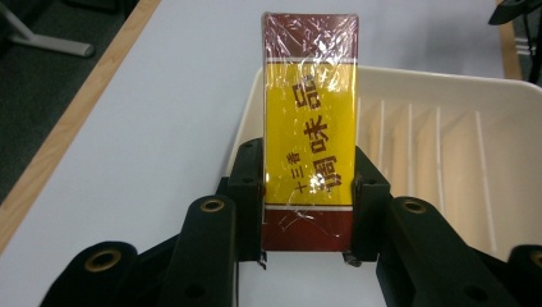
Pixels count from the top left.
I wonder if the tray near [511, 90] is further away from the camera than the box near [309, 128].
Yep
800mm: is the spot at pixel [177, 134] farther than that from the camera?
Nope
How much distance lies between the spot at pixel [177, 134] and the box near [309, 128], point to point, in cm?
Approx. 29cm
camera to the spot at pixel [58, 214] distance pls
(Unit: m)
Approx. 0.31m
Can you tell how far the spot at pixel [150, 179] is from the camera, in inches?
Approx. 12in
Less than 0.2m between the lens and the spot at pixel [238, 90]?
Nope
